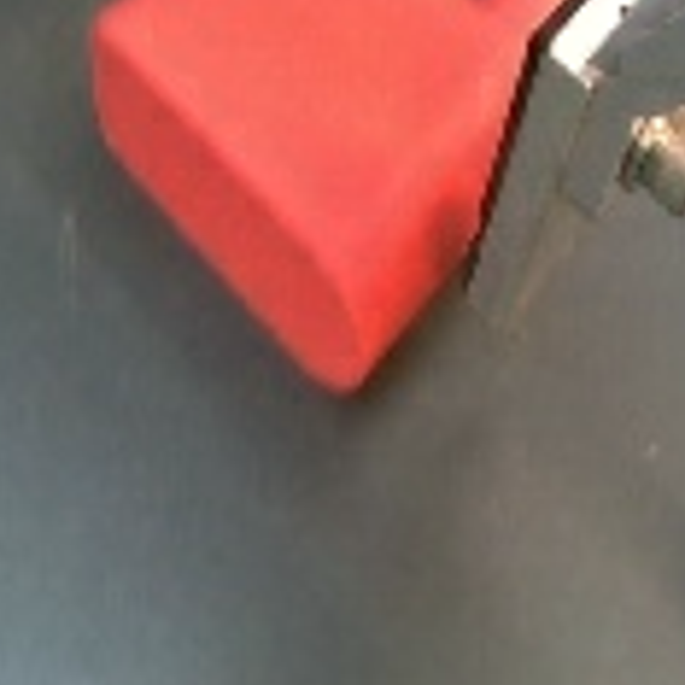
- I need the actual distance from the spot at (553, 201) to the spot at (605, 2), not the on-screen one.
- 2.1 centimeters
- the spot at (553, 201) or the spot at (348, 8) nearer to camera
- the spot at (553, 201)
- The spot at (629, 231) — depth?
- 17.2 centimeters
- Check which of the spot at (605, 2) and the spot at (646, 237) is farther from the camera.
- the spot at (646, 237)
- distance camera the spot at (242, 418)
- 14.6 centimeters
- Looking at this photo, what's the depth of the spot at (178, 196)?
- 15.2 centimeters
